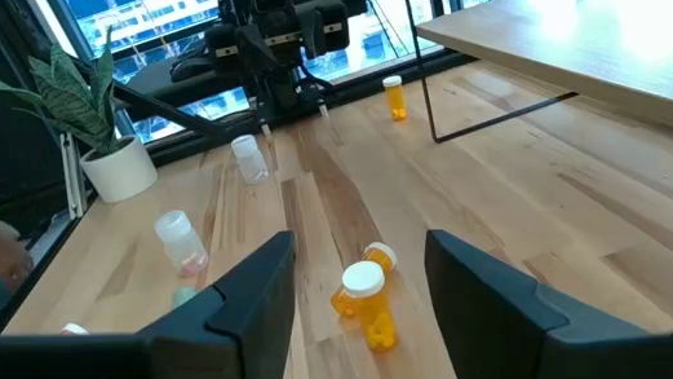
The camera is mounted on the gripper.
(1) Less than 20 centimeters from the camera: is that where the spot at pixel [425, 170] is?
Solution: no
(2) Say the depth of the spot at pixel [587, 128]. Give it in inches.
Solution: 18.4 inches
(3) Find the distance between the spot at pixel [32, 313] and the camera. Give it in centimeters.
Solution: 44.4 centimeters
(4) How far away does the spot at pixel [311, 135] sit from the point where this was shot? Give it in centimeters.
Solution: 67.4 centimeters
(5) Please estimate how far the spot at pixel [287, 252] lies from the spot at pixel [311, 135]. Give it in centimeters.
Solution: 59.2 centimeters
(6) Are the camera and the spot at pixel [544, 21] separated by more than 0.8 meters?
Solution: no
